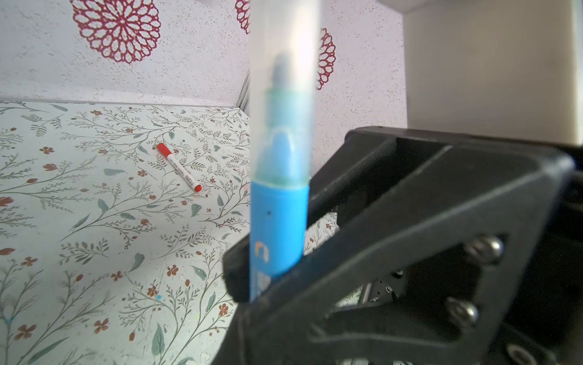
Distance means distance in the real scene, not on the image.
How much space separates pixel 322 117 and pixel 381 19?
11.54 inches

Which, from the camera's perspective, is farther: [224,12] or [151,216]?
[224,12]

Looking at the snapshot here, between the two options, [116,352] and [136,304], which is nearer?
[116,352]

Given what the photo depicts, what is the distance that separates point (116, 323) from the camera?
0.807ft

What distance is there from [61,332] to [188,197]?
0.243 meters

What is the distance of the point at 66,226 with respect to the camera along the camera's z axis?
0.288 metres

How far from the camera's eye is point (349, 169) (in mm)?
81

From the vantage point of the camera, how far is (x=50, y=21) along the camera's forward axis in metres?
0.384

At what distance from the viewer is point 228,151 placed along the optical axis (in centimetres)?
60.6

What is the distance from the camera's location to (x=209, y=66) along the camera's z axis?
0.688 meters

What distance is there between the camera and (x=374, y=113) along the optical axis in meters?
0.632

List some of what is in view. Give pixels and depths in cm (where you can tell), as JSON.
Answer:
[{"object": "white pen", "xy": [178, 167], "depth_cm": 44.9}, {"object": "blue pen", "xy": [277, 227]}]

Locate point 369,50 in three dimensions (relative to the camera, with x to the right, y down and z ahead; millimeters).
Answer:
(279, -356, 598)

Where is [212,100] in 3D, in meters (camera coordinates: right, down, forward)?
(-0.239, -0.286, 0.784)

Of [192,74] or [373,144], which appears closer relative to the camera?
[373,144]

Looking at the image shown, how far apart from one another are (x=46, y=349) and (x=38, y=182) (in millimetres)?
226

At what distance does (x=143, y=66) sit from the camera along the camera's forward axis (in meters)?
0.549

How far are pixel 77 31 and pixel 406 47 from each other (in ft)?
2.014
